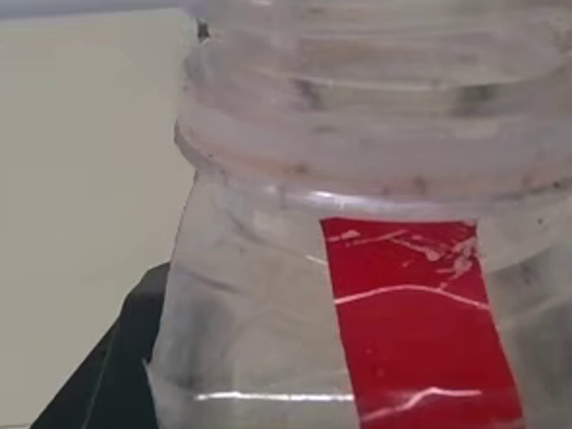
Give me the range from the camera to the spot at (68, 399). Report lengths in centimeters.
Approx. 7.1 cm
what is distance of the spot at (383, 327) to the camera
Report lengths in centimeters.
Approx. 6.4 cm
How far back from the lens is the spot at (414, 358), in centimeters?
Approx. 6.2 cm
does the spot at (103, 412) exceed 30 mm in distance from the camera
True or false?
True
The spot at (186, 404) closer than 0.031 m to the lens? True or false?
False
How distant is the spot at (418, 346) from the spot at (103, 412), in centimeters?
Approx. 2.7 cm
